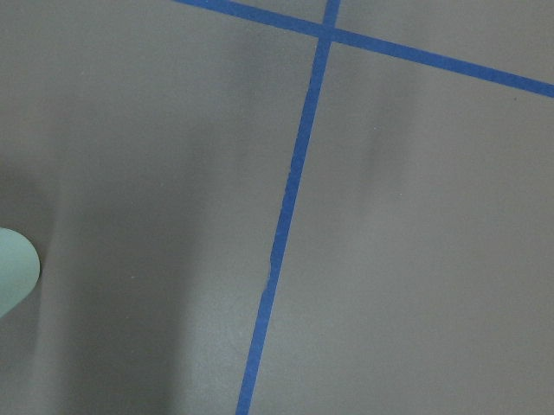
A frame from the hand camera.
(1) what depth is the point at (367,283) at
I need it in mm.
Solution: 321 millimetres
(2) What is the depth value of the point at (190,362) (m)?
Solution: 0.314 metres
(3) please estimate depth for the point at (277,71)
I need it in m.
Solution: 0.306 metres
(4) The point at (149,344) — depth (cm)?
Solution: 31.0 centimetres
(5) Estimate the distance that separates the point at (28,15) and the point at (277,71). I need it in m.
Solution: 0.185 metres
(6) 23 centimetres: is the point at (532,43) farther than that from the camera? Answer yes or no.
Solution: yes
